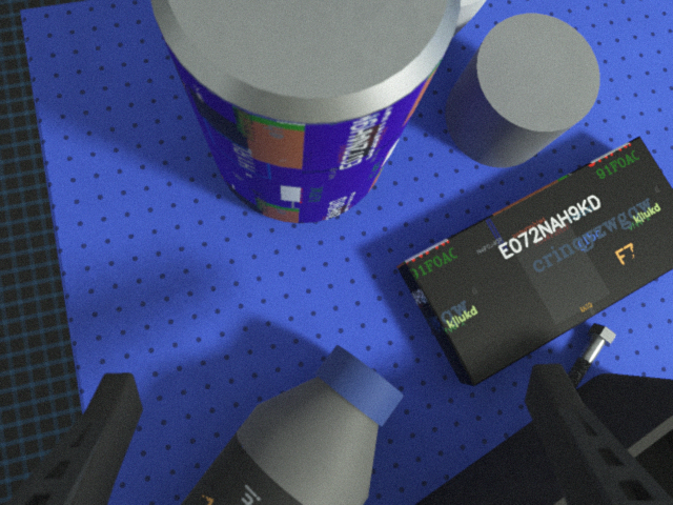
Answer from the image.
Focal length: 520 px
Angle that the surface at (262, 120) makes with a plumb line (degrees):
2
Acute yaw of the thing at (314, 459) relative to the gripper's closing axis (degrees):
51
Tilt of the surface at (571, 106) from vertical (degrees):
90
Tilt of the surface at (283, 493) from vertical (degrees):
84
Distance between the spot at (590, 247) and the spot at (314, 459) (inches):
5.4
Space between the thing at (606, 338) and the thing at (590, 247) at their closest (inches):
0.2
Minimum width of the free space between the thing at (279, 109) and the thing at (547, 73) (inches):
1.1
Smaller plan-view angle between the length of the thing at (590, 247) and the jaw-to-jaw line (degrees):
27
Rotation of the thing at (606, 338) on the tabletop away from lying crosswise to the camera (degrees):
52
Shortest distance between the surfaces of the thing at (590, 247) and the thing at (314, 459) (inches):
1.1
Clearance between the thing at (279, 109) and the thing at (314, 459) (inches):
2.0
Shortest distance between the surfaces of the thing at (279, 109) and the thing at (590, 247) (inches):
1.2
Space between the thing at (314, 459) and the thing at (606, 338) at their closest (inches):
2.8
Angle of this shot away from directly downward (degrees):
11
